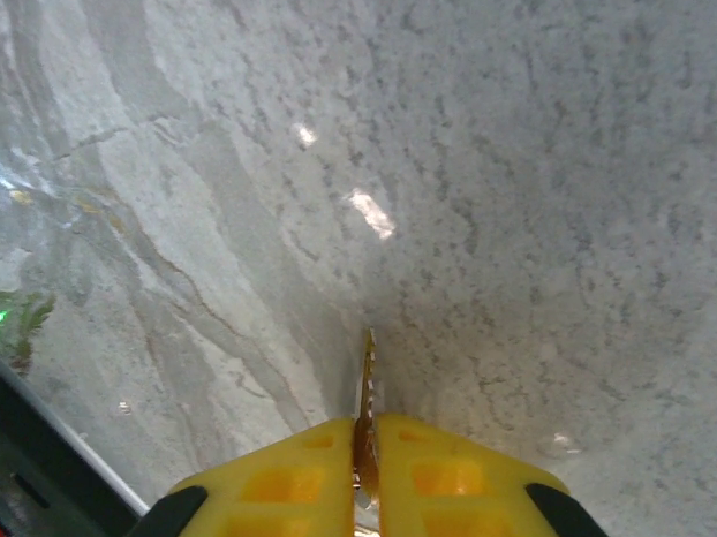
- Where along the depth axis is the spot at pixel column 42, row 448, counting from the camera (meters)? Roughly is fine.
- 0.14 meters.
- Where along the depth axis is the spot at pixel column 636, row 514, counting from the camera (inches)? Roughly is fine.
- 3 inches.
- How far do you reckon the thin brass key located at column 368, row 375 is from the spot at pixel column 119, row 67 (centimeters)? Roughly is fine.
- 7 centimeters.
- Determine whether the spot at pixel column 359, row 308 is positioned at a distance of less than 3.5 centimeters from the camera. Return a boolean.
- False
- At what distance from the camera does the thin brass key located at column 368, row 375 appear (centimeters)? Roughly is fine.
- 9 centimeters.
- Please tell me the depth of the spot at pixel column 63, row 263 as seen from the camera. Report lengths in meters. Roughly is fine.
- 0.11 meters.
